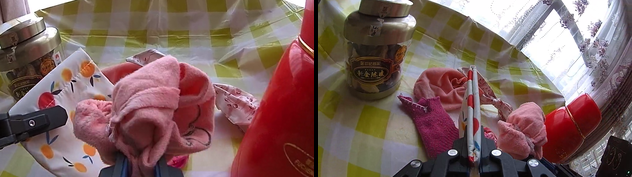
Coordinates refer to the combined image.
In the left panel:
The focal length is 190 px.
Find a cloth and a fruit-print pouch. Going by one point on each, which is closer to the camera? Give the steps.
Cloth: pixel (154, 107), depth ≈ 11.1 cm
Fruit-print pouch: pixel (65, 107), depth ≈ 17.4 cm
Compare the depths: 11.1 < 17.4
Closer: cloth
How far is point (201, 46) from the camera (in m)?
0.442
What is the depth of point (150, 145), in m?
0.109
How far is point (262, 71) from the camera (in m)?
0.328
